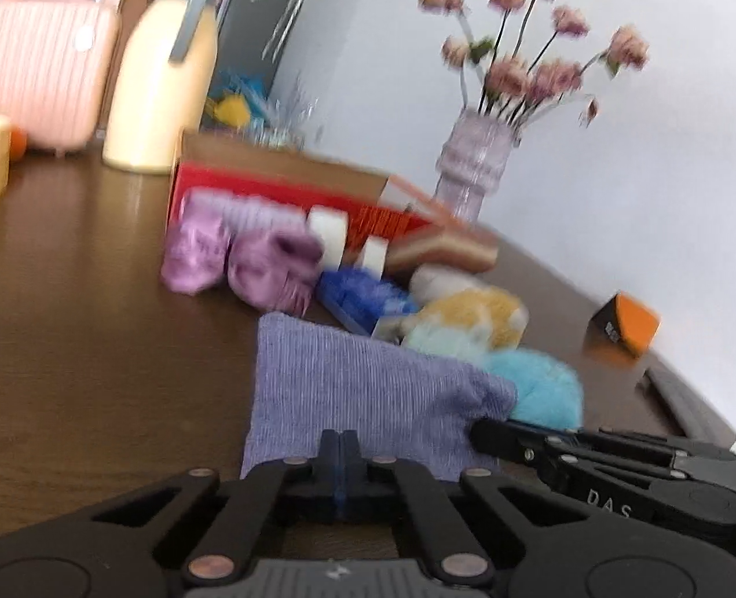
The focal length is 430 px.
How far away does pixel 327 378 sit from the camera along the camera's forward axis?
0.185 m

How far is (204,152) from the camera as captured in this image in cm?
53.7

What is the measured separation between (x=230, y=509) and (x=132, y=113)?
23.24 inches

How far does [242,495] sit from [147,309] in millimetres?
221

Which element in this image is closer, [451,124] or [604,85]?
[604,85]

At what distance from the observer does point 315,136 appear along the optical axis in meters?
2.105

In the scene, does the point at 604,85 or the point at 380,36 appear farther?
the point at 380,36

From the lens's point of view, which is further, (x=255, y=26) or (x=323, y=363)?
(x=255, y=26)

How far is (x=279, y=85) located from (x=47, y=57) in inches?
103.23

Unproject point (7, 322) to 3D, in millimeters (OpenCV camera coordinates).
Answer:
(-215, 9, 193)

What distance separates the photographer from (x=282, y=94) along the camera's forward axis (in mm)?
2667

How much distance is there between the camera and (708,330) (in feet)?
1.902

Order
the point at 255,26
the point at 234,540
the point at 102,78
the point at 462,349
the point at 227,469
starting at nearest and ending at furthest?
the point at 234,540 < the point at 227,469 < the point at 462,349 < the point at 102,78 < the point at 255,26

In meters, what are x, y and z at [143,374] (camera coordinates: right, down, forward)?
(-0.120, 0.039, 0.208)

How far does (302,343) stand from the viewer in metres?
0.188

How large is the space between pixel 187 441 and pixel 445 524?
0.502 ft

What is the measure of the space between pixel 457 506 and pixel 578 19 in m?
0.771

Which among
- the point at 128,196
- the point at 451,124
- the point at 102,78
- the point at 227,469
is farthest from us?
the point at 451,124

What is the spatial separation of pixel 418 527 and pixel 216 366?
197 millimetres

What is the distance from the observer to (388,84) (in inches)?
62.28

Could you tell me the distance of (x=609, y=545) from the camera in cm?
5.5

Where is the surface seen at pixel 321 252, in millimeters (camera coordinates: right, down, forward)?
(-35, -36, 333)

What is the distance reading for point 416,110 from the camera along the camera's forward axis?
1.413 meters
